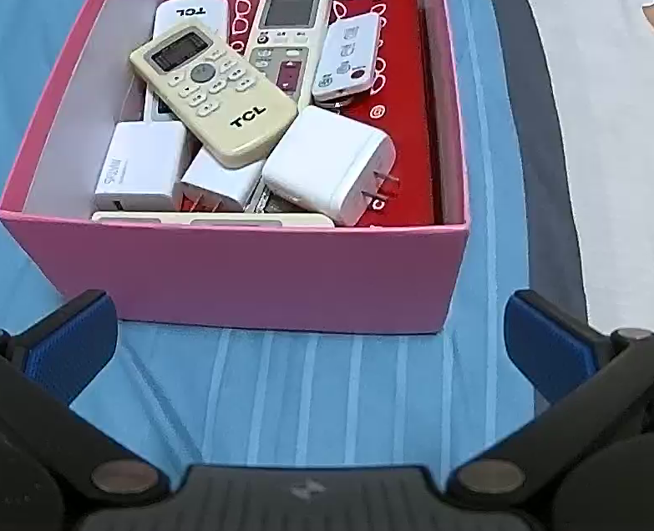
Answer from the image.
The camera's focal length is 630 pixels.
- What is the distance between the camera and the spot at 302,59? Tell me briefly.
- Relative to the camera, the spot at 302,59 sits at a depth of 0.399 m.
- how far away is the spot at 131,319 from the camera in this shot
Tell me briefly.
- Along the camera's viewing axis, the spot at 131,319 is 0.338 m out.
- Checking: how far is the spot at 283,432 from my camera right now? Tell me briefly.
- The spot at 283,432 sits 0.314 m from the camera.
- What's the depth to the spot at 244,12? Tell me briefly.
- Measured from the camera, the spot at 244,12 is 0.439 m away.
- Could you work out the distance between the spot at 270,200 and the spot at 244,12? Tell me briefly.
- Between the spot at 270,200 and the spot at 244,12, the distance is 0.172 m.
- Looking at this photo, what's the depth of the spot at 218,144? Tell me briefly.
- From where the picture was taken, the spot at 218,144 is about 0.351 m away.
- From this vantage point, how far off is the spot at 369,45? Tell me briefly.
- The z-distance from the camera to the spot at 369,45 is 0.393 m.
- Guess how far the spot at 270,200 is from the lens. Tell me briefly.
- From where the picture was taken, the spot at 270,200 is about 0.359 m away.
